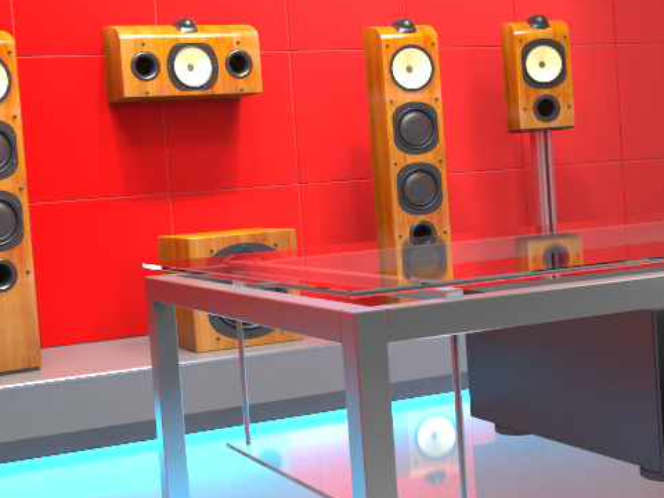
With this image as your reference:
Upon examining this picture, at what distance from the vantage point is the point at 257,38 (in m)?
4.30

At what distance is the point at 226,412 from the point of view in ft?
12.8

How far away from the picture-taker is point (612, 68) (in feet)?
17.0

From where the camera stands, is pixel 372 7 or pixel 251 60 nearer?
pixel 251 60

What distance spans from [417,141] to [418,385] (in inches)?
32.9

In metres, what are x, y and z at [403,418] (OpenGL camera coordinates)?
(0.08, -0.20, -1.45)

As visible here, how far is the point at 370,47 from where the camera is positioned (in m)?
4.33

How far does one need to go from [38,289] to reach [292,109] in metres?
1.14

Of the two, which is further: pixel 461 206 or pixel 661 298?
pixel 461 206

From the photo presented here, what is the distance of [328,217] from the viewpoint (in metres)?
4.68

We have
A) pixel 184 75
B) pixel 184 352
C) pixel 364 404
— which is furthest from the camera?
pixel 184 75

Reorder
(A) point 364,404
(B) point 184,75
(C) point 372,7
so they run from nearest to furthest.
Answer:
(A) point 364,404, (B) point 184,75, (C) point 372,7

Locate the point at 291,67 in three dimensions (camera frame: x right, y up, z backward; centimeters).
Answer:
(-15, 68, -460)

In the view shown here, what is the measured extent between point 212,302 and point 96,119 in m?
3.29

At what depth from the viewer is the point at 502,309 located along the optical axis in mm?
904

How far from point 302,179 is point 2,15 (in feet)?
4.00

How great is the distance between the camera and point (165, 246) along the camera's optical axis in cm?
407

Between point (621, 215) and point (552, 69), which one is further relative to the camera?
point (621, 215)

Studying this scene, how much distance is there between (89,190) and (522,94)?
1577 millimetres

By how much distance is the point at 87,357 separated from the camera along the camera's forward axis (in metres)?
3.94

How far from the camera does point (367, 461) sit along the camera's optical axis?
2.83ft

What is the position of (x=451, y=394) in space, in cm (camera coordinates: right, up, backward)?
(41, -50, -418)

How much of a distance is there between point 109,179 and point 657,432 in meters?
3.48
